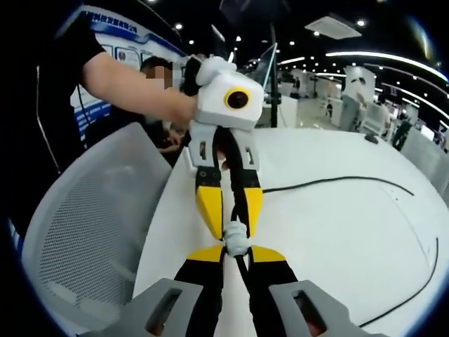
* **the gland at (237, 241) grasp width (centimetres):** 1.9
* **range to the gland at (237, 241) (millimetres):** 108
